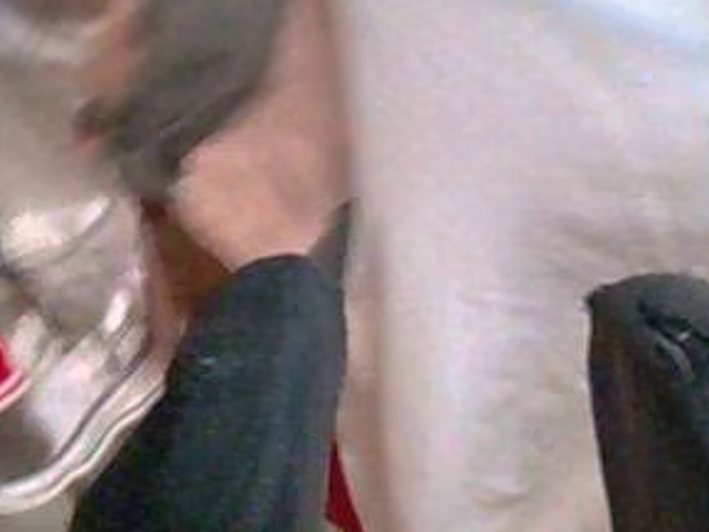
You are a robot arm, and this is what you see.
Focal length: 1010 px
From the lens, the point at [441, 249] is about 30 cm away.
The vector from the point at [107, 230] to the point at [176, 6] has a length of 30 cm.
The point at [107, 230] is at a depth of 58 cm.
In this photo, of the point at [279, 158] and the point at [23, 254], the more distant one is the point at [23, 254].
